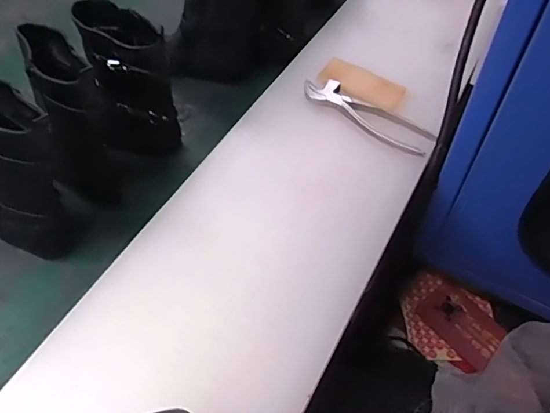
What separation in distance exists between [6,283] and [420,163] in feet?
1.669

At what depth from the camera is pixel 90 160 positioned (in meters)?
0.581

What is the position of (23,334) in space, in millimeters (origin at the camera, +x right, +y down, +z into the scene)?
(-264, 135, 488)

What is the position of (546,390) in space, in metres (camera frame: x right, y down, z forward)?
(0.209, 0.142, 0.358)

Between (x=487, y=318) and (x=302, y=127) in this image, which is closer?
(x=302, y=127)

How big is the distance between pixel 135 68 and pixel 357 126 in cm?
28.6

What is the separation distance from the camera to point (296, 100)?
0.650 metres

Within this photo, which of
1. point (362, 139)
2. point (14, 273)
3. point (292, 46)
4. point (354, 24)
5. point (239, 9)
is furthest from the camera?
point (354, 24)

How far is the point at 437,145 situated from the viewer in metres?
0.581

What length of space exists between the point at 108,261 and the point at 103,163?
130 mm

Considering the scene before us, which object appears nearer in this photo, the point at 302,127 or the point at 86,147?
the point at 86,147

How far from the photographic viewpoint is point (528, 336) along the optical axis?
0.429 meters

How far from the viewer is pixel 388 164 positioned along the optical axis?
59.8 centimetres

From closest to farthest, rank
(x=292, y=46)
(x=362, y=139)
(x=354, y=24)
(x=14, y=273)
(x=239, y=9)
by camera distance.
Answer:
(x=14, y=273) < (x=362, y=139) < (x=239, y=9) < (x=292, y=46) < (x=354, y=24)

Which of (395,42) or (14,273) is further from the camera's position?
(395,42)

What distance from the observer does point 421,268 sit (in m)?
0.783

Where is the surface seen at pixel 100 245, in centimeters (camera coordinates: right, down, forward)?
(-21.2, 4.7, 56.4)

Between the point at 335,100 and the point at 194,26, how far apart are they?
248 millimetres

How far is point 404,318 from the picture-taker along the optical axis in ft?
2.390

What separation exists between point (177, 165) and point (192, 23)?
220 mm

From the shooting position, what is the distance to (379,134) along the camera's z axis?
593 mm

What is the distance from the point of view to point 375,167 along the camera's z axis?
23.89 inches

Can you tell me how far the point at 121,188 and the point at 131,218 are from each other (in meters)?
0.046
